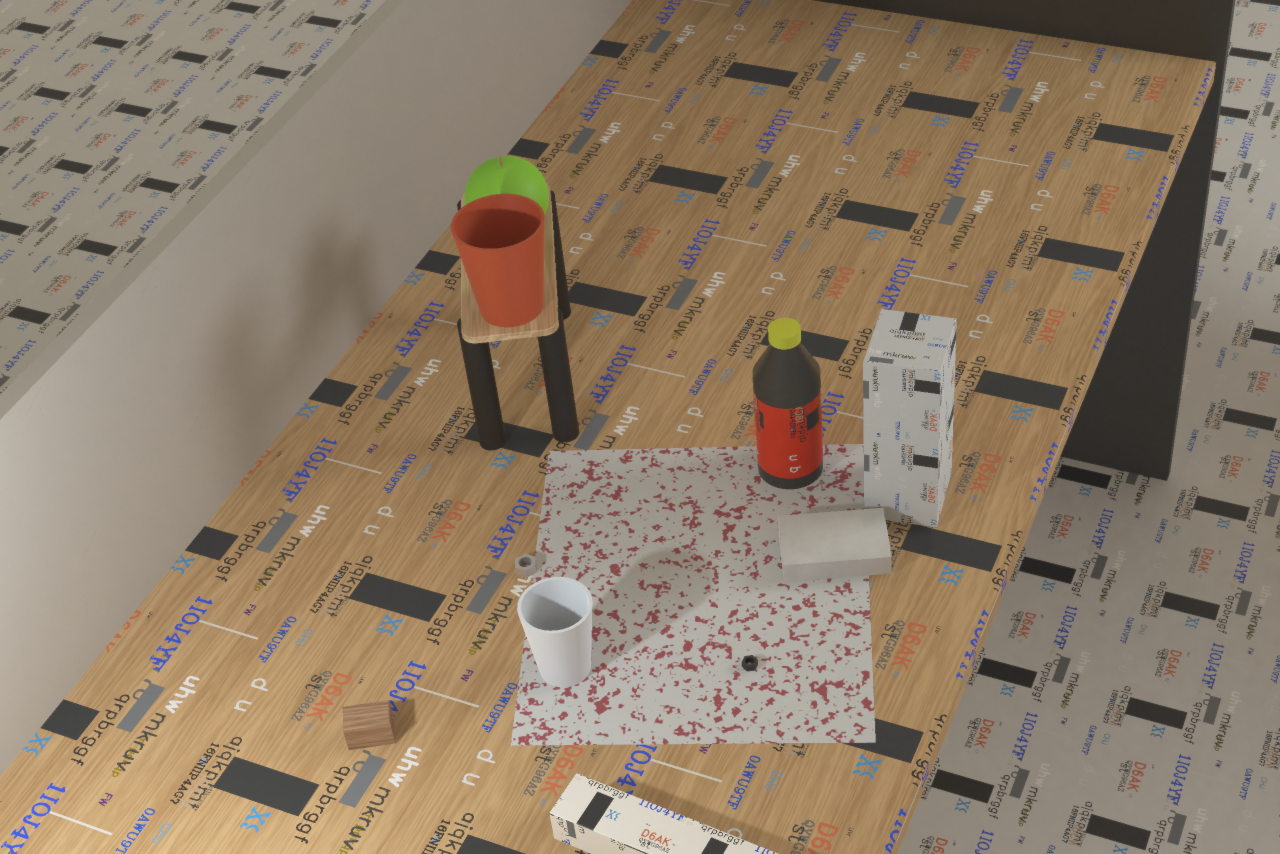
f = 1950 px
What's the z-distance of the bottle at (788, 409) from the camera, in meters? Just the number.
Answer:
1.82
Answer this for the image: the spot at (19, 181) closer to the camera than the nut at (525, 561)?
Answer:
no
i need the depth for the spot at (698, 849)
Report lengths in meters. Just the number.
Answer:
1.55
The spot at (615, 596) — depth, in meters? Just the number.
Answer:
1.81
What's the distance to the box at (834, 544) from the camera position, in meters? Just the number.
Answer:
1.80
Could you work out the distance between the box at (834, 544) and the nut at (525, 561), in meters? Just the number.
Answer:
0.29
